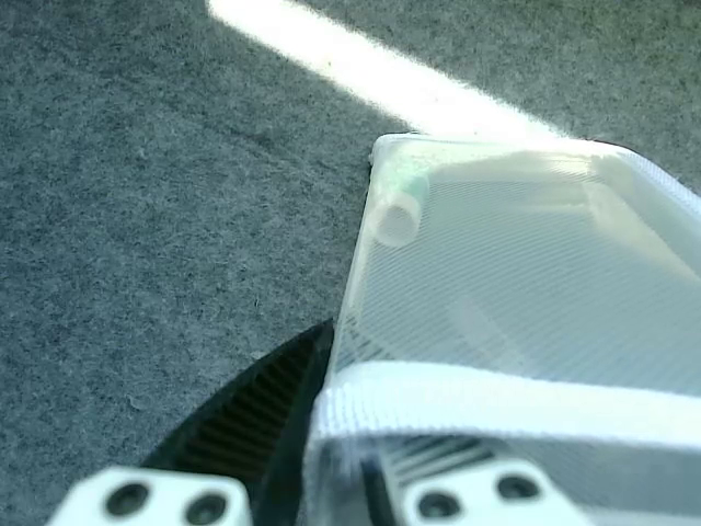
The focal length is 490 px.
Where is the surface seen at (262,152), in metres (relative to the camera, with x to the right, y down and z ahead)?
(-0.048, -0.059, 0.271)

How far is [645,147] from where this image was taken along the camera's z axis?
0.286 meters

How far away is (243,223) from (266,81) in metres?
0.079

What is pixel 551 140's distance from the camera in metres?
0.279

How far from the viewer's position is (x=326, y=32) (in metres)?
0.278

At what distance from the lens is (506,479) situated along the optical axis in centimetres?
7.6

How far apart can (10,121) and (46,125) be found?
0.062 feet

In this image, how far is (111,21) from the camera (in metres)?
0.269

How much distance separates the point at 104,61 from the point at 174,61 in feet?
0.121

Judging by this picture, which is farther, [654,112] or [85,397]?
[654,112]

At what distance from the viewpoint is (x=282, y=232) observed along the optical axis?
269 millimetres

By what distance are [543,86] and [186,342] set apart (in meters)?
0.245

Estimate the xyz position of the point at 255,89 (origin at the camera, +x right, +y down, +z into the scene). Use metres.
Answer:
(-0.052, -0.094, 0.273)

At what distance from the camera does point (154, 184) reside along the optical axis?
265 mm

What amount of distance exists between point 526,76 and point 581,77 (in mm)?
32

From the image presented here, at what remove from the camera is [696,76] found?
0.954 feet

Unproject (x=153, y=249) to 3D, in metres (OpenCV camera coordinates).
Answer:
(-0.104, -0.006, 0.263)

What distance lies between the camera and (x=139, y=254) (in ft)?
0.861

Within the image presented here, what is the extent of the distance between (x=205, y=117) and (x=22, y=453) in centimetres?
19.8
